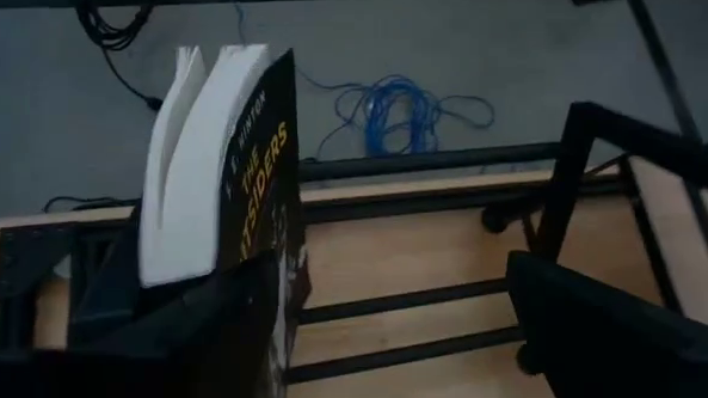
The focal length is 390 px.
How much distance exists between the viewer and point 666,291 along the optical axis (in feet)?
0.86

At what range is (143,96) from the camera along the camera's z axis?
1176 millimetres

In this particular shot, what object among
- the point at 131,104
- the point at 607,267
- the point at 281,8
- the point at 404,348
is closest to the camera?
the point at 404,348

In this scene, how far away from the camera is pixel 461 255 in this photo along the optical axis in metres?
0.41

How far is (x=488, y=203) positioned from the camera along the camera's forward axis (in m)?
0.42

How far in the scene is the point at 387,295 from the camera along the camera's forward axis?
0.37m

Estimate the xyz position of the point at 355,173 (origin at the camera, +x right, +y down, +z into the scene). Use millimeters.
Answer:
(1, -18, 271)

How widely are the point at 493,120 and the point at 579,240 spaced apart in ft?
3.24

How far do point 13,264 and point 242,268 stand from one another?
36.2cm

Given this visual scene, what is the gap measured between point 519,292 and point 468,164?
19.6 cm

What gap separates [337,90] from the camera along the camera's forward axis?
1.28 metres

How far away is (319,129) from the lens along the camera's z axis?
1.23 metres

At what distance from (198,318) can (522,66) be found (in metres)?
1.59

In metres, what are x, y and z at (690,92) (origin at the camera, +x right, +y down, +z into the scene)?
(1.336, -0.422, 1.505)

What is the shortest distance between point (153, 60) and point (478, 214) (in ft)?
3.91

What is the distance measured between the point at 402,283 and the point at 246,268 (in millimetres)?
319

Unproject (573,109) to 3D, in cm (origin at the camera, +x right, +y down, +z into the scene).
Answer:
(15.9, -6.5, 27.6)

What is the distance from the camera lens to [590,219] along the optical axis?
445mm

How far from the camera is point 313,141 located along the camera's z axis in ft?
3.99

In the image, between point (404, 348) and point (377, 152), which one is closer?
point (404, 348)

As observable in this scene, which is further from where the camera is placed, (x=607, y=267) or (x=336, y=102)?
(x=336, y=102)

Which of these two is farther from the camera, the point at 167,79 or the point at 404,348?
the point at 167,79

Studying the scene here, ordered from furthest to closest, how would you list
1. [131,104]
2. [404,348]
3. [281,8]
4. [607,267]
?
[281,8]
[131,104]
[607,267]
[404,348]
